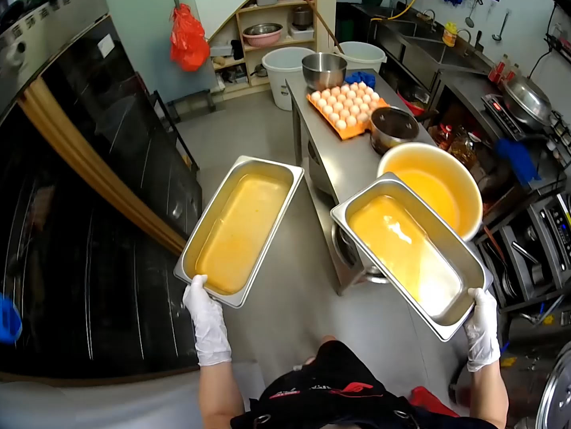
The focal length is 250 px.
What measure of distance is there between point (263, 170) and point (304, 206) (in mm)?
960

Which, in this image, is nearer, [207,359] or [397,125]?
[207,359]

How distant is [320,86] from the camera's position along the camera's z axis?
0.996 meters

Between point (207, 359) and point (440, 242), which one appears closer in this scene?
point (207, 359)

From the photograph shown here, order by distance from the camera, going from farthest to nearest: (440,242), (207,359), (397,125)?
(397,125), (440,242), (207,359)

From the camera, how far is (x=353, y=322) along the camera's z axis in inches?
46.10

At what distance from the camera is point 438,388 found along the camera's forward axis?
0.990 metres

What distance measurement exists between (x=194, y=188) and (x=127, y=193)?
77.3cm

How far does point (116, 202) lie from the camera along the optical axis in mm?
697

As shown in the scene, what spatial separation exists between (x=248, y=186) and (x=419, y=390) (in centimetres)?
136.4

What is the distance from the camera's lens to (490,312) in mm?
283

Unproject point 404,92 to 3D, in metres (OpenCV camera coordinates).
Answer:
(1.093, -1.164, 1.912)

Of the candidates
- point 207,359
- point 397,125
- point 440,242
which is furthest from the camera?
point 397,125

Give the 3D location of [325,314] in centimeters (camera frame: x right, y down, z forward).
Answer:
(21.3, 54.9, 125.2)

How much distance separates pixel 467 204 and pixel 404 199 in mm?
365

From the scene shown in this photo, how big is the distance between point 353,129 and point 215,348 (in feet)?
2.729

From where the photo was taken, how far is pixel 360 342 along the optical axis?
1.131m

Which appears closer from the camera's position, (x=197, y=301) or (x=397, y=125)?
(x=197, y=301)

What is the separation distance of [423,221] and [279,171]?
1.115 ft

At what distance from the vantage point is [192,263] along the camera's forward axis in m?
0.500

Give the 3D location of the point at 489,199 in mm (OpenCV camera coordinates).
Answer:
(1404, -117, 1258)

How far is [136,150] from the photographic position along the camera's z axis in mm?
1987

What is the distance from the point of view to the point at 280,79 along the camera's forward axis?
6.202 ft
